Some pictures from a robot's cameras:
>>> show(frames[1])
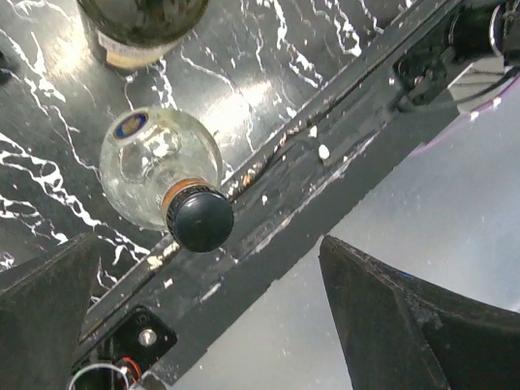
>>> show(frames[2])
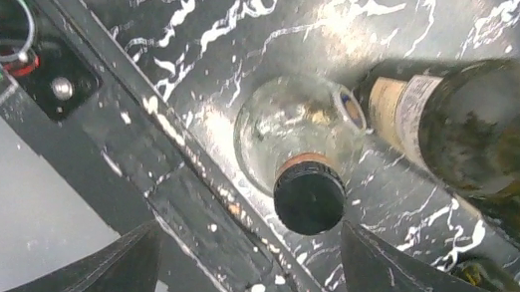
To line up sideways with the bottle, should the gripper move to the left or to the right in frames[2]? right
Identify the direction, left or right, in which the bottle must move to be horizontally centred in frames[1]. right
